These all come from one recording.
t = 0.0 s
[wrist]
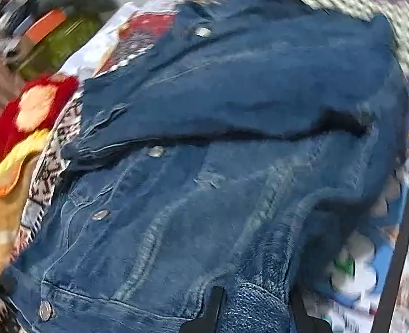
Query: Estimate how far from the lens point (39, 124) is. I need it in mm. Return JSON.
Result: {"answer_mm": 700}
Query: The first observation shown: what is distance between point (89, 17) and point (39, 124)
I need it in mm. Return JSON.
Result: {"answer_mm": 1326}
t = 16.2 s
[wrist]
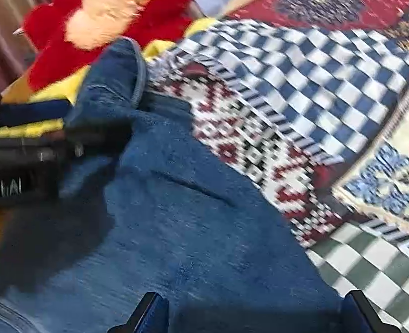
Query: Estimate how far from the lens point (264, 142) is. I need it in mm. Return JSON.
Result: {"answer_mm": 215}
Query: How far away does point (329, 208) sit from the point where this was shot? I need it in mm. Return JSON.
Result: {"answer_mm": 167}
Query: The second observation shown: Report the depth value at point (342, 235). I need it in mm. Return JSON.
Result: {"answer_mm": 150}
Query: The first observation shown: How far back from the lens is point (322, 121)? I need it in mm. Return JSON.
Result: {"answer_mm": 244}
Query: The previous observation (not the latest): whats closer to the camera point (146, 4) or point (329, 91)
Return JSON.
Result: {"answer": "point (329, 91)"}
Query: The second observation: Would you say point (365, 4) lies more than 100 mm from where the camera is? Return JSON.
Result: {"answer": true}
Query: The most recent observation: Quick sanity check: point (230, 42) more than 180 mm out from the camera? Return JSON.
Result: {"answer": true}
